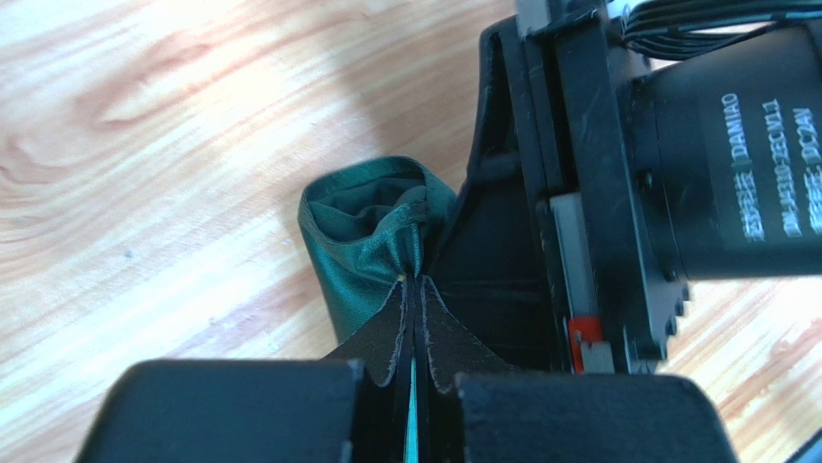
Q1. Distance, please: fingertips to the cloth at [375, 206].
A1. about 4.1 cm

